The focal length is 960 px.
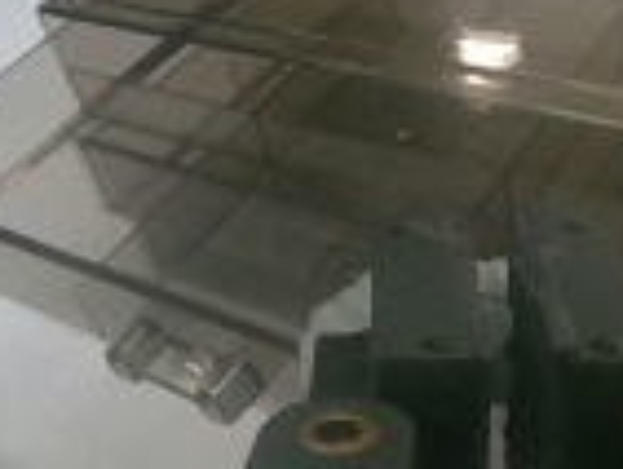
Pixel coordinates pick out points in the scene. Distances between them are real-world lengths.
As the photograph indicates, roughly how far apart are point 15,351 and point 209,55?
0.137 m

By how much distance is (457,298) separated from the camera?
93 millimetres

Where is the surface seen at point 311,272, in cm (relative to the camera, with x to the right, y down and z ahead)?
(0.1, 0.9, 22.8)

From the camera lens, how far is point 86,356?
0.325 m

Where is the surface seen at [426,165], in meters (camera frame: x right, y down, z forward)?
(0.028, -0.016, 0.232)

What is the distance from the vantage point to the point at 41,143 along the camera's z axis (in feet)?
0.942

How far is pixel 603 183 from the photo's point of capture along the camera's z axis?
20.8 centimetres

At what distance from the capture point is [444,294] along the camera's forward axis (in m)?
0.094

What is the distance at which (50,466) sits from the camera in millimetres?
292

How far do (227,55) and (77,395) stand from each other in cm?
12.5

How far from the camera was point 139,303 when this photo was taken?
0.195m

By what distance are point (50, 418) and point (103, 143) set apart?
0.088 meters

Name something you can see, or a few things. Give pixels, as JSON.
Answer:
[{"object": "drawer box", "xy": [541, 46]}, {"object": "clear handle", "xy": [187, 365]}]

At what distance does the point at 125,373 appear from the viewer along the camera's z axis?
196mm
